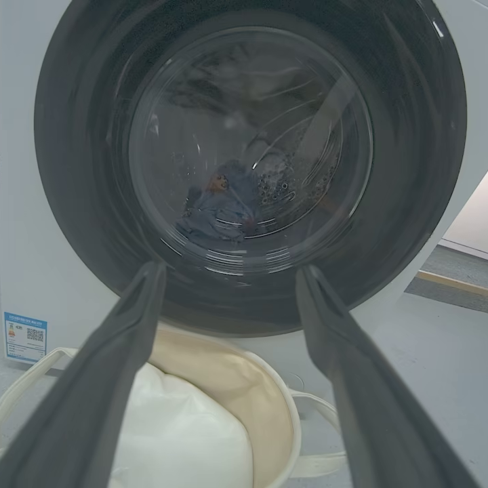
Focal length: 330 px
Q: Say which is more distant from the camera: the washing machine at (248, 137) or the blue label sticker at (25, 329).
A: blue label sticker
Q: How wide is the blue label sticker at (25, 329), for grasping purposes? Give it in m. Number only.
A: 0.075
